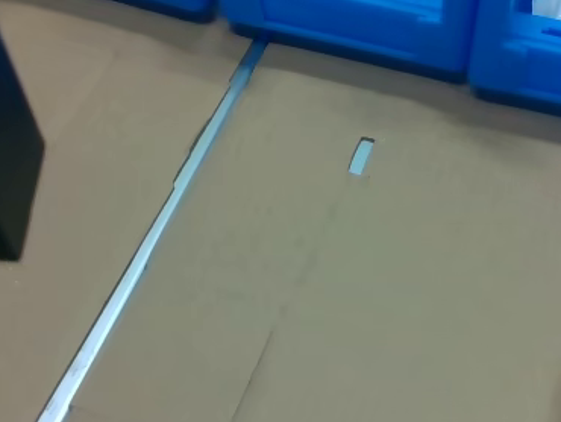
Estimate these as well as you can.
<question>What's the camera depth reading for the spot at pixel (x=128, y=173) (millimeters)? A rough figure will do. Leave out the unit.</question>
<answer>506</answer>
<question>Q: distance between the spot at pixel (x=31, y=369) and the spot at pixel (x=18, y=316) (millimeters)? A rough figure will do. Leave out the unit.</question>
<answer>31</answer>
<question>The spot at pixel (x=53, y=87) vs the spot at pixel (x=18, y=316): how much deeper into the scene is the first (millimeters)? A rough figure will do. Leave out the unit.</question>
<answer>94</answer>
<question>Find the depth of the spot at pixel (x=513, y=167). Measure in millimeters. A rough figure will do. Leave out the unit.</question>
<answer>502</answer>
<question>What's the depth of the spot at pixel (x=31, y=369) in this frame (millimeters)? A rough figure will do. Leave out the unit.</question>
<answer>435</answer>
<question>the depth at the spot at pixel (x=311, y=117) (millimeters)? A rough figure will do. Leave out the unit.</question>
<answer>528</answer>
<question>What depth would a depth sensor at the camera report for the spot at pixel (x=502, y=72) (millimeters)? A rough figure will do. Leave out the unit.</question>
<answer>501</answer>
